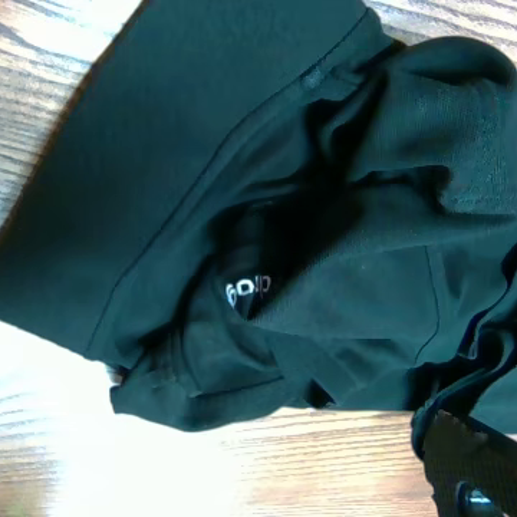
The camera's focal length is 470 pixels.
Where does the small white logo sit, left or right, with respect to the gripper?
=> right
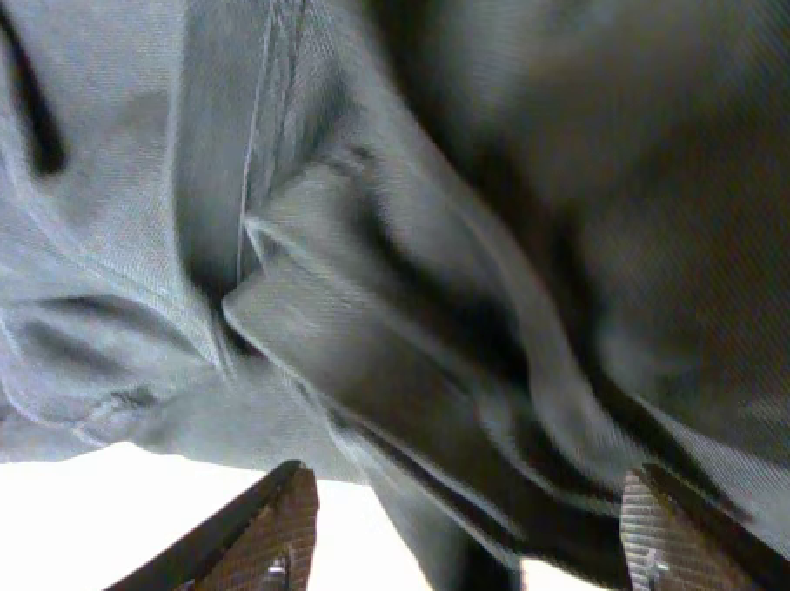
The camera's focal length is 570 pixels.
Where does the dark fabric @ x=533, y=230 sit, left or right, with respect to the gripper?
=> right
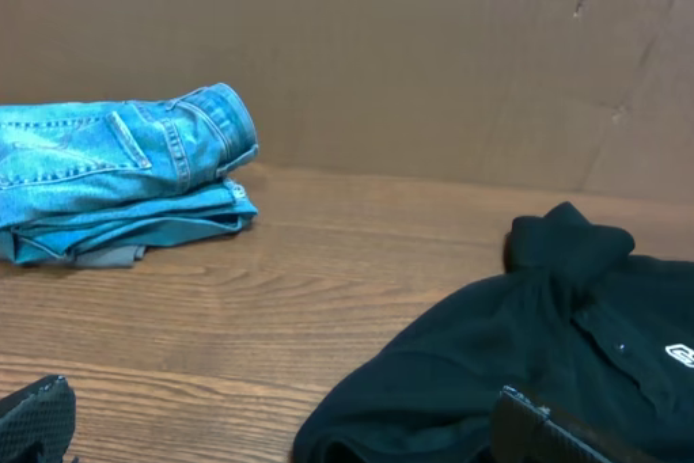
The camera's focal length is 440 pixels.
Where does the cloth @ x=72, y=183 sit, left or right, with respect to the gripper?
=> left
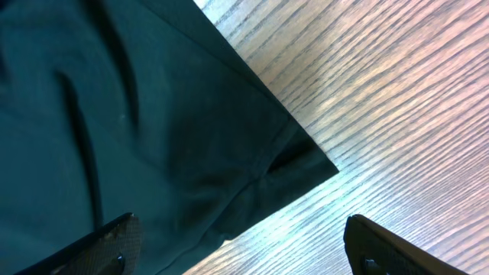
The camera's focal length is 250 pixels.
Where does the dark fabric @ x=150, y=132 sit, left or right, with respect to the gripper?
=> left
